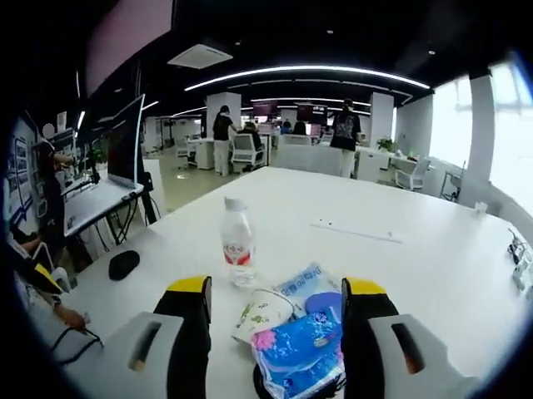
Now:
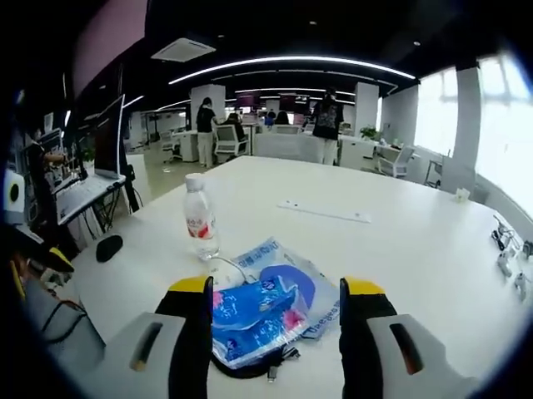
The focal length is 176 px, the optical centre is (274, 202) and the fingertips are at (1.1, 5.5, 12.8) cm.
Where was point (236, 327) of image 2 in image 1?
[297, 368]
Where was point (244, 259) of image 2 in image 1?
[287, 287]
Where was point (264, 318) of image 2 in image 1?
[322, 355]
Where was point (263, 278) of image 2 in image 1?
[312, 309]
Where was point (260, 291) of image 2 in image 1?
[312, 324]
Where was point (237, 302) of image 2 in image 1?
[292, 340]
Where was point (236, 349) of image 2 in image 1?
[293, 387]
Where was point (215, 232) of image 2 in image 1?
[254, 257]
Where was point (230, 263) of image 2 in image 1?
[276, 295]
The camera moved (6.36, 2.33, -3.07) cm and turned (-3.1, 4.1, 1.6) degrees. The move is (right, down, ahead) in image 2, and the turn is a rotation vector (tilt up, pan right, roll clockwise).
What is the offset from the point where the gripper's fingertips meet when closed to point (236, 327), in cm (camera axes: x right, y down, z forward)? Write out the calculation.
In image 1: (297, 368)
Lens distortion: too large to triangulate
Depth by eye ≈ 16.8 cm
Right of the camera ≈ -4.5 cm
Down from the camera ≈ 14.9 cm
From the fingertips = (right, down, depth) - fingertips = (-4.5, 14.9, 16.8) - (1.1, 5.5, 12.8) = (-5.6, 9.4, 4.0) cm
Between the fingers? no
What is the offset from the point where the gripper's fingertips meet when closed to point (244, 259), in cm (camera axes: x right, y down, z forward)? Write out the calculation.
In image 1: (287, 287)
Lens distortion: too large to triangulate
Depth by eye ≈ 32.3 cm
Right of the camera ≈ -5.8 cm
Down from the camera ≈ 11.1 cm
From the fingertips = (right, down, depth) - fingertips = (-5.8, 11.1, 32.3) - (1.1, 5.5, 12.8) = (-6.9, 5.6, 19.5) cm
Between the fingers? no
